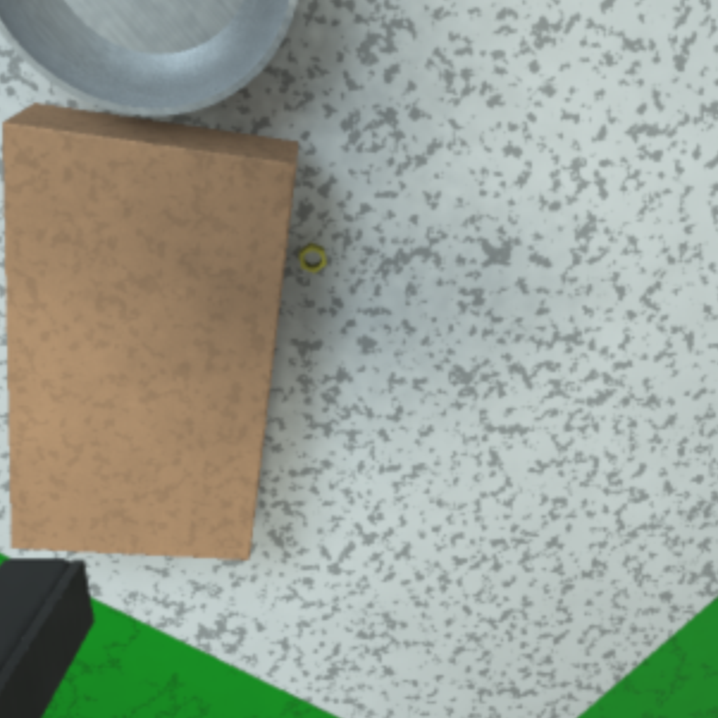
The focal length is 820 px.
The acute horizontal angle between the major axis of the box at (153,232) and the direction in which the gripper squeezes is 80 deg.
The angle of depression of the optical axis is 62 deg.
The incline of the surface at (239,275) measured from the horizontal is 0 deg.
